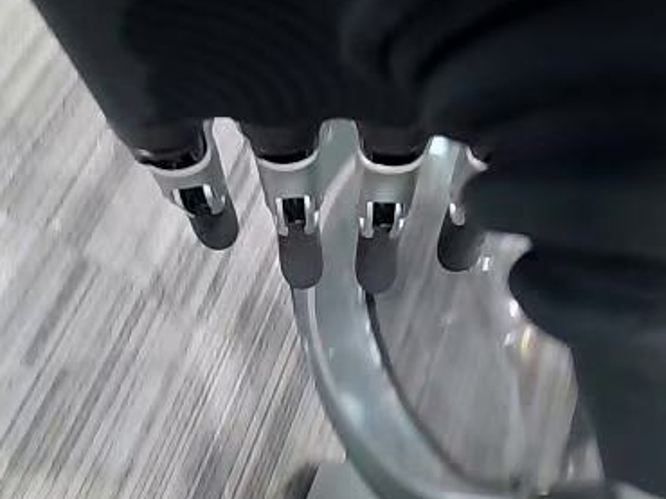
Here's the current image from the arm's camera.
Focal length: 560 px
Compare the depth of the point at column 659, row 116 and the point at column 137, row 191; which is closer to the camera? Reply in plain English. -> The point at column 659, row 116, I think.
Estimate how far from the lens the point at column 296, row 112 is. Reply in plain English. -> It's roughly 8.5 centimeters from the lens.
Which object has the greater depth, the point at column 211, row 40 or the point at column 17, row 134? Reply in plain English. -> The point at column 17, row 134 is further.
How much distance separates the camera from the point at column 402, row 83? Reply in plain English. -> Depth: 7.2 centimeters.
